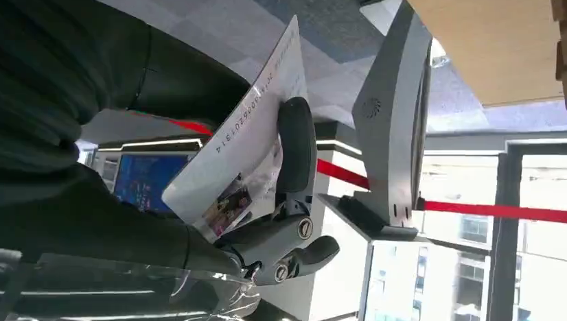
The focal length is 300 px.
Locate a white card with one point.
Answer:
(247,143)

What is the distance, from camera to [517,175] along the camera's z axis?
9.523ft

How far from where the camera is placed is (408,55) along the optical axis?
1258 millimetres

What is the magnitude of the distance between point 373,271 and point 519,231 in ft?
5.611

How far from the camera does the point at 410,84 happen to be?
1.295 metres

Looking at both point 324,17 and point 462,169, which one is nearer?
point 324,17

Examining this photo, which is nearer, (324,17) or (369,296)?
(324,17)

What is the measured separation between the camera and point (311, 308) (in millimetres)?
3122

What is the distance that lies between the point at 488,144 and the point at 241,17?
278.6cm

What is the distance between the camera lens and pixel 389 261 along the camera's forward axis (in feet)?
12.213

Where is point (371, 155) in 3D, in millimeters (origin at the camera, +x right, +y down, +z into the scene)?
(364, -21, 1239)

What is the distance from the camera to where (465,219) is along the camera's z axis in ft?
10.460

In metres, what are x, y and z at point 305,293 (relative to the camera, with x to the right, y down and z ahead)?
(0.228, 1.418, 3.147)

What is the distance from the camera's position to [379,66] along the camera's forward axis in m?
1.299

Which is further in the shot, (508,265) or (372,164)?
(508,265)

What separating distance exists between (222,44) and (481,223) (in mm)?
3069

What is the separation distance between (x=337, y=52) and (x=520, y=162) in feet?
7.677

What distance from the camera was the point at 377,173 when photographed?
47.25 inches
